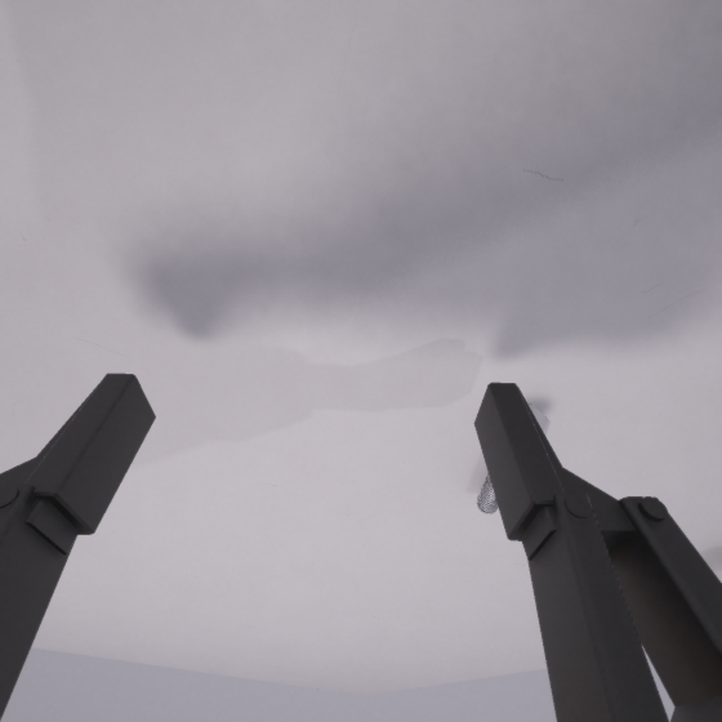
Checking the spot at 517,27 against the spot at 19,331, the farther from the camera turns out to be the spot at 19,331.
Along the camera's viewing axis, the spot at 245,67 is 3.0 in out.
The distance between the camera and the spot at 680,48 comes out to 2.8 in.
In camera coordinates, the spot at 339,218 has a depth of 3.8 in.
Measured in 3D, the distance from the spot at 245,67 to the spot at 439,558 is 10.5 in.
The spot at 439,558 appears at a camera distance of 9.7 in.
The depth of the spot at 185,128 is 3.3 in.
